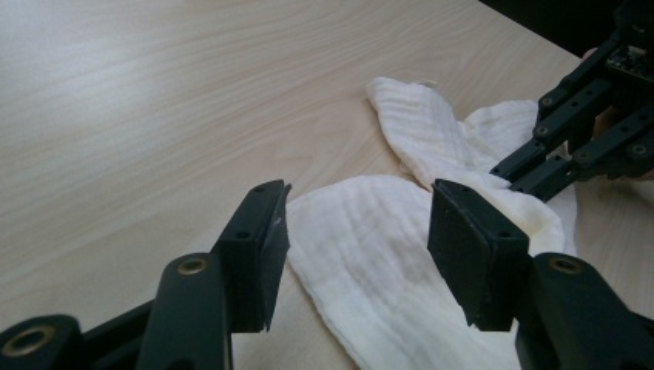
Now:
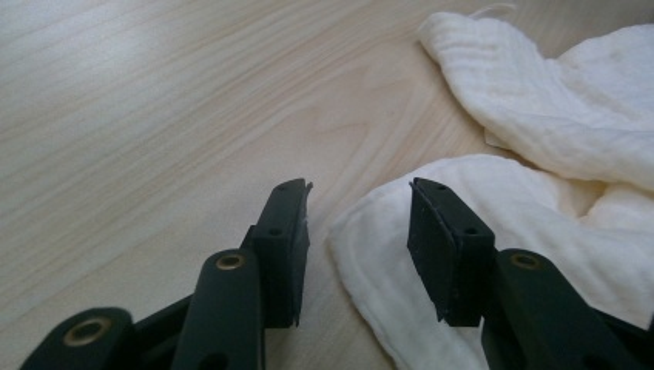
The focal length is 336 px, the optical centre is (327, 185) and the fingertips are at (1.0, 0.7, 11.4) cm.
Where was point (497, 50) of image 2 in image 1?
[418, 106]
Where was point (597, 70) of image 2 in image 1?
[486, 129]
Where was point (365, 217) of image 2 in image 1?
[303, 209]
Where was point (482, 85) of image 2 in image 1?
[403, 130]
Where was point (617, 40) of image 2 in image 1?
[500, 110]
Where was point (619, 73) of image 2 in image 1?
[499, 132]
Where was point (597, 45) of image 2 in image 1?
[487, 112]
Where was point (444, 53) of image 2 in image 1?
[381, 105]
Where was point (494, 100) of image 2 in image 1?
[410, 143]
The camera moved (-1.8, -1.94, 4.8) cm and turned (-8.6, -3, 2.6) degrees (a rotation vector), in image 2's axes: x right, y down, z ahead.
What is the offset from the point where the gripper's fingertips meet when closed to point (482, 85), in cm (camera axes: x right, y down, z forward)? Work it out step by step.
Match in image 1: (403, 130)
Lens distortion: small
With the camera's turn undone = (403, 130) rotated by (8.6, 3, -2.6) degrees = (421, 71)
Shift in x = 421 - 482 = -61 px
Pixels from centre = 421 - 327 = 94 px
Depth = (focal length · move right - pixels from centre · move ahead) / shift = (336 · (-1.8) - 94 · 4.8) / (-61) = (-604.8 - 451.2) / (-61) = -1056 / (-61) = 17.3 cm
Right of the camera = (x - centre x) · depth / focal length = (482 - 327) · 17.3 / 336 = 8.0 cm
Down from the camera = (y - centre y) · depth / focal length = (85 - 185) · 17.3 / 336 = -5.1 cm
Offset = (right, down, depth) - fingertips = (8.0, -5.1, 17.3) - (1.0, 0.7, 11.4) = (7.0, -5.8, 5.9) cm
Between the fingers? no
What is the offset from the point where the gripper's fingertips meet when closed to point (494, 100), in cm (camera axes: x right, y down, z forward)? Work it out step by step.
Match in image 1: (410, 143)
Lens distortion: small
With the camera's turn undone = (410, 143) rotated by (8.6, 3, -2.6) degrees = (429, 85)
Shift in x = 429 - 494 = -65 px
Pixels from centre = 429 - 327 = 102 px
Depth = (focal length · move right - pixels from centre · move ahead) / shift = (336 · (-1.8) - 102 · 4.8) / (-65) = (-604.8 - 489.6) / (-65) = -1094.4 / (-65) = 16.8 cm
Right of the camera = (x - centre x) · depth / focal length = (494 - 327) · 16.8 / 336 = 8.3 cm
Down from the camera = (y - centre y) · depth / focal length = (100 - 185) · 16.8 / 336 = -4.2 cm
Offset = (right, down, depth) - fingertips = (8.3, -4.2, 16.8) - (1.0, 0.7, 11.4) = (7.3, -4.9, 5.4) cm
Between the fingers? no
